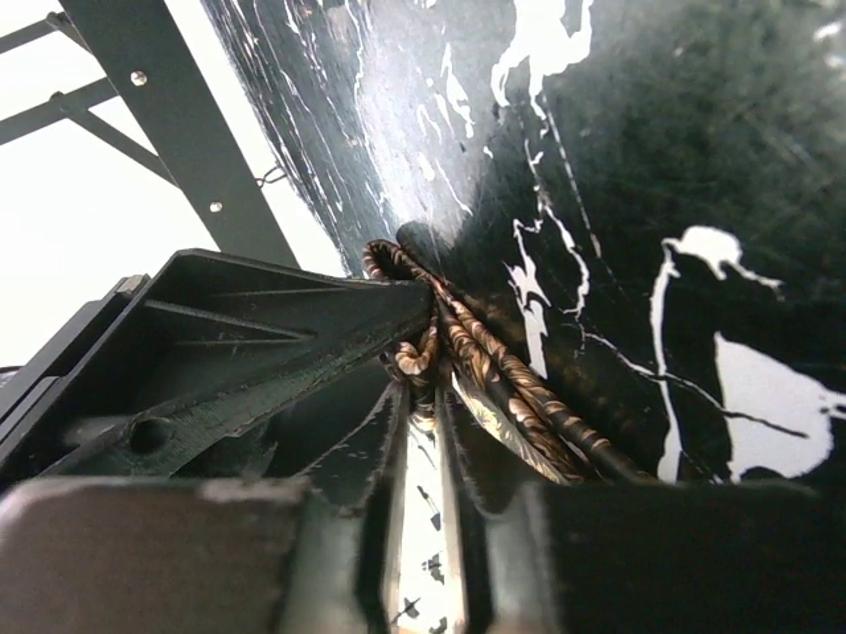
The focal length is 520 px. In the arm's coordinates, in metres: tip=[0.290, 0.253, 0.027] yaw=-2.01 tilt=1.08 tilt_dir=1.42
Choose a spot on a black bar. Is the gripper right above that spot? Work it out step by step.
Black bar: at (134, 36)
Spot straight below the gripper: (422, 390)
Error right in the picture ≈ -0.288 m
Error up in the picture ≈ -0.053 m, ignoring height (the point only appears above the landing spot because of the viewpoint)
Picture right, in the arm's axes = (cos(yaw), sin(yaw)) = (cos(-2.01), sin(-2.01)) = (-0.425, -0.905)
Picture up, in the arm's axes = (-sin(yaw), cos(yaw)) = (0.905, -0.425)
Move = error right * picture right + error up * picture up = -0.288 * (-0.425, -0.905) + (-0.053) * (0.905, -0.425) = (0.074, 0.283) m
Target = tip + move = (0.290, 0.253) + (0.074, 0.283) = (0.364, 0.536) m
Distance to move = sqrt(0.074^2 + 0.283^2) = 0.293 m
Lined up (within 0.02 m)? 0.293 >= 0.02, so no
